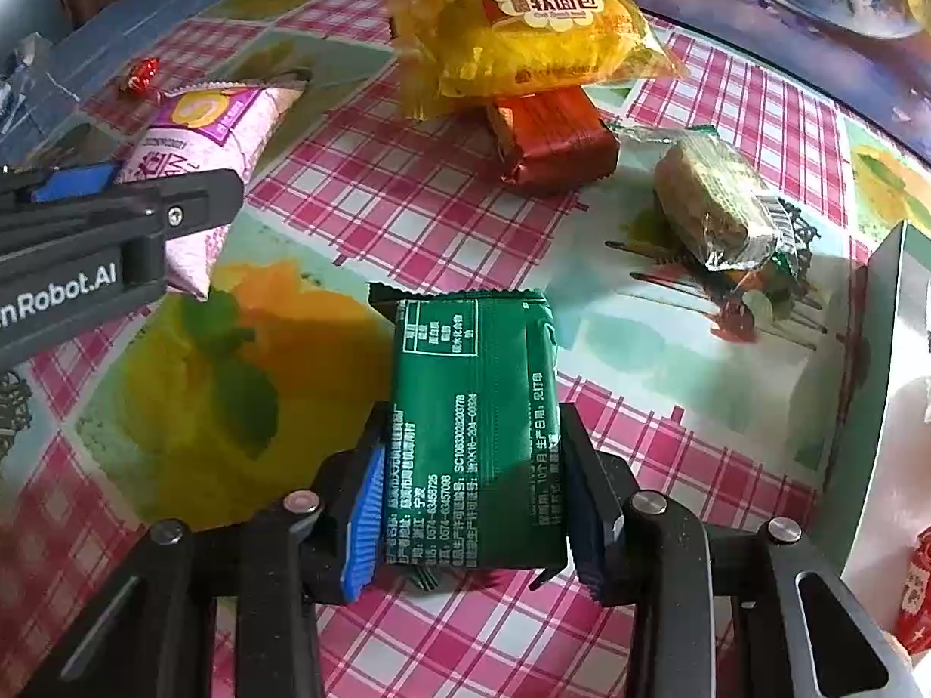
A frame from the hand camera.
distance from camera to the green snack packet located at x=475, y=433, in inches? The green snack packet located at x=475, y=433 sits about 4.1 inches away.
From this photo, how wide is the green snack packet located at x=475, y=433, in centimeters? 4.0 centimeters or so.
